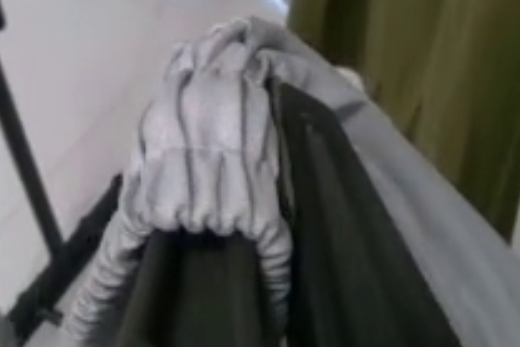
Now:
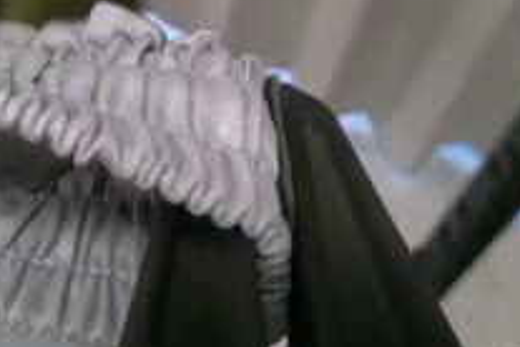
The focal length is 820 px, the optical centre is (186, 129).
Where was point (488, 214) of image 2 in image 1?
out of view
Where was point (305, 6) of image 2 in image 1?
out of view
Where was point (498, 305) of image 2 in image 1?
out of view
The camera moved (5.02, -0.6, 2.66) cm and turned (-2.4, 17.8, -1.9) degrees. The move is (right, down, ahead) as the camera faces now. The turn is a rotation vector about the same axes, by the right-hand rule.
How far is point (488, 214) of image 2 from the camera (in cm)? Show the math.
Match in image 1: out of view, so can't triangulate
Depth by eye ≈ 50.6 cm
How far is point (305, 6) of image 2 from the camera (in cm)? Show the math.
Match in image 1: out of view, so can't triangulate
Depth by eye ≈ 125.6 cm
